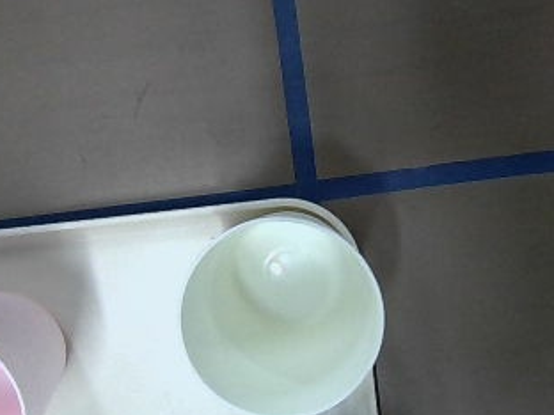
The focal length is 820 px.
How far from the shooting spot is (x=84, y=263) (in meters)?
0.390

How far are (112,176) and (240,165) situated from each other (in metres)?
0.059

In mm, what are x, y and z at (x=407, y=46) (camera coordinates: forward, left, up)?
(369, -59, 73)

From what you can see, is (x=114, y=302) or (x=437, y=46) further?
(x=114, y=302)

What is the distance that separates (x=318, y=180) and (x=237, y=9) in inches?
3.33

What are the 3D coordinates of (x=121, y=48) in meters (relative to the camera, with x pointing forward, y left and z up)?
(0.376, 0.069, 0.071)

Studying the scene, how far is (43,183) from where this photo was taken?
1.270ft

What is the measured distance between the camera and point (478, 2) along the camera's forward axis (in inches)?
14.34

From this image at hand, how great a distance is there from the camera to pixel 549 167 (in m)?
0.373

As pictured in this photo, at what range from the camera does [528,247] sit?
38.0 cm

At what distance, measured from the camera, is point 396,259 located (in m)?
0.384

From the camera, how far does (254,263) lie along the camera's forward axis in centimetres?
38.6

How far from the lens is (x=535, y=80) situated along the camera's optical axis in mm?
368

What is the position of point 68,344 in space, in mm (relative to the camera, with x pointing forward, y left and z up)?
(397, 97, -65)

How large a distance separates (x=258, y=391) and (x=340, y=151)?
0.116 m

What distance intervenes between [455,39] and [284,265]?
0.425 feet

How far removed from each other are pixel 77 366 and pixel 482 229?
201 mm

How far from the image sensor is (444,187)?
1.238 ft

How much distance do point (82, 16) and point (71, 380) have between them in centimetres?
16.9
